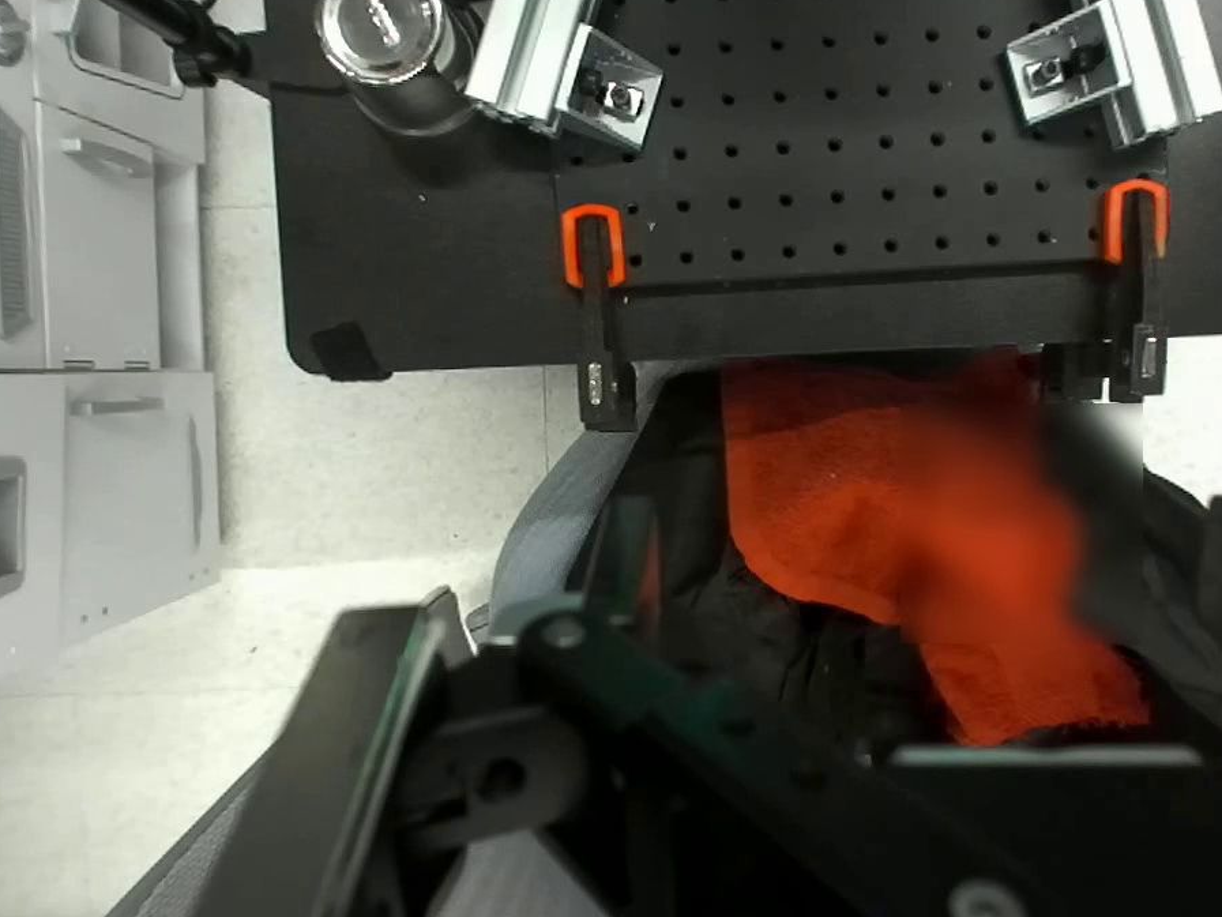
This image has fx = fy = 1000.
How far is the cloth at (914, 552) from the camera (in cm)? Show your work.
Physical size ≈ 16.2 cm
Opposite edges: (789, 596), (1063, 501)
Size in pixels = √((1063 - 789)² + (596 - 501)²) = 290 px
Distance from the camera = focal length · physical size / size in pixels = 1000 · 16.2 / 290 = 55.9 cm
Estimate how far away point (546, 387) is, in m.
1.28
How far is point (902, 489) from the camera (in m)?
0.54
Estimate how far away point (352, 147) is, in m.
0.51
